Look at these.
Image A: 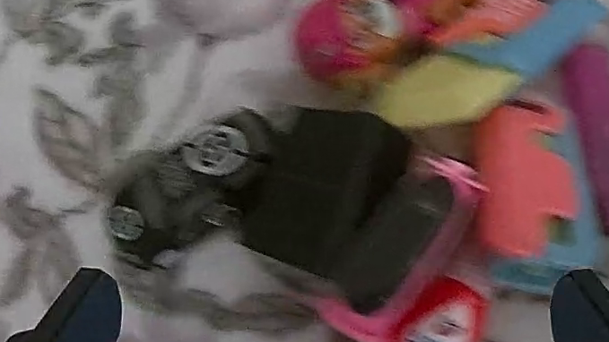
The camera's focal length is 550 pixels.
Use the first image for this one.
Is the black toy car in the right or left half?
Left.
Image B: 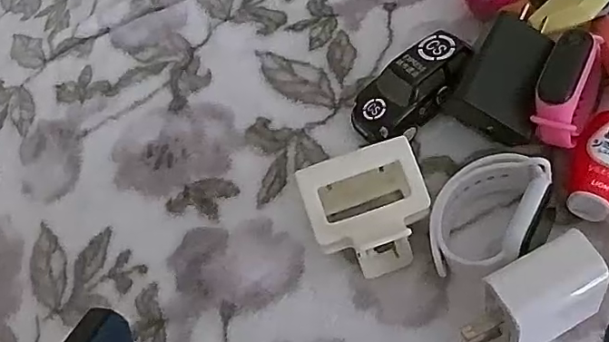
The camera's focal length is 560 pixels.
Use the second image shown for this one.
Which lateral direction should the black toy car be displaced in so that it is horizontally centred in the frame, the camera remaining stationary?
Left.
